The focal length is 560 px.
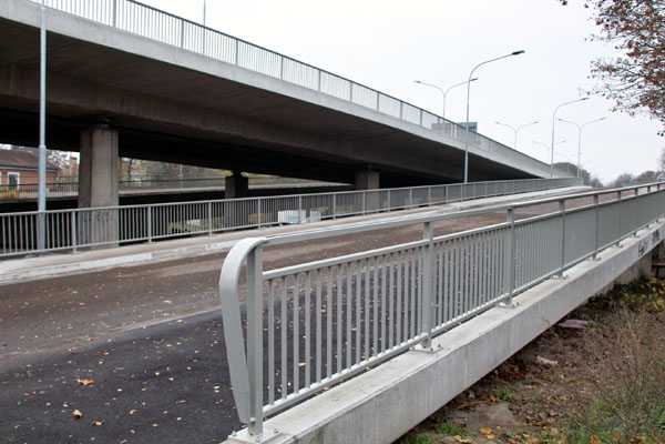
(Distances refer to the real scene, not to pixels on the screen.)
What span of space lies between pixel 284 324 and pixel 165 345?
331 cm

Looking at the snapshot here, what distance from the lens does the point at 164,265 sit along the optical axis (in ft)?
42.9

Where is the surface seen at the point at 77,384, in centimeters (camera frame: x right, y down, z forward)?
(-227, 144, 502)

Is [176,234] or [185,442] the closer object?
[185,442]

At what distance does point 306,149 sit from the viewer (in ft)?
103

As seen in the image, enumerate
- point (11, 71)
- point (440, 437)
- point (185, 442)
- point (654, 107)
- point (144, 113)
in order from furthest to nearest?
point (144, 113) → point (11, 71) → point (654, 107) → point (440, 437) → point (185, 442)

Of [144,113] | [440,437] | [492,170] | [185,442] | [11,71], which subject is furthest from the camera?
[492,170]

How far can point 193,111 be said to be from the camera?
76.7 feet

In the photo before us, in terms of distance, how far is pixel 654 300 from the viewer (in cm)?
1245

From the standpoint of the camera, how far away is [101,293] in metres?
9.66

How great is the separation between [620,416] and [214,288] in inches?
271

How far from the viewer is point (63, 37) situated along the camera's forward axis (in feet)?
50.5

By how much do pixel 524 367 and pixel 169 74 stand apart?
52.6 feet

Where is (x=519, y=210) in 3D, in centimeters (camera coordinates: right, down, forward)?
(214, -13, 648)

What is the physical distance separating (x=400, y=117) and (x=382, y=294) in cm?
2911

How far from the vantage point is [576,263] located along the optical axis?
8.66 m

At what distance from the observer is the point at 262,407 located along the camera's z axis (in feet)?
10.2

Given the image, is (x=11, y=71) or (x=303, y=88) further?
(x=303, y=88)

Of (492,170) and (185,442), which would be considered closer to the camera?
(185,442)

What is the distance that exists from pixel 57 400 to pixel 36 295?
577 cm

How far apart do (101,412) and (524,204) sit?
4512 mm

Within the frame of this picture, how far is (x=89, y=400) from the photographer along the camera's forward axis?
4609mm

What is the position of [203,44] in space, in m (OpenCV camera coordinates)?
(-4.50, -6.16, 19.69)
